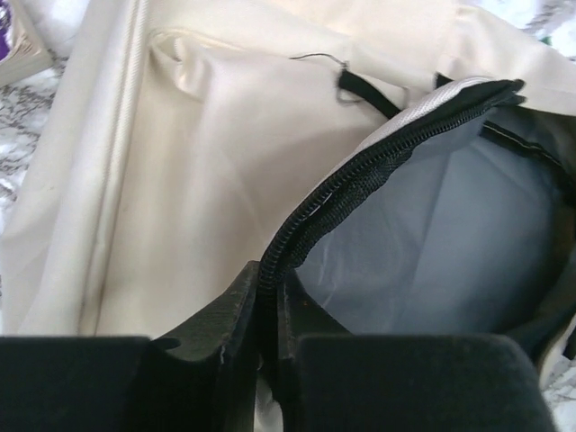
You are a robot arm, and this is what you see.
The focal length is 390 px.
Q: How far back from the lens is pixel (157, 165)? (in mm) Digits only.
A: 227
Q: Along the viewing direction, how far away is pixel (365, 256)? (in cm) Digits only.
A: 24.6
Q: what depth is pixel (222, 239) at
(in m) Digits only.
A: 0.231
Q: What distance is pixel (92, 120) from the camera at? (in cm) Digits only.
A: 19.0
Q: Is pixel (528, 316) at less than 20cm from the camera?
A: nope
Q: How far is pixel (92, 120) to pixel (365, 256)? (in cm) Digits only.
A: 17.1
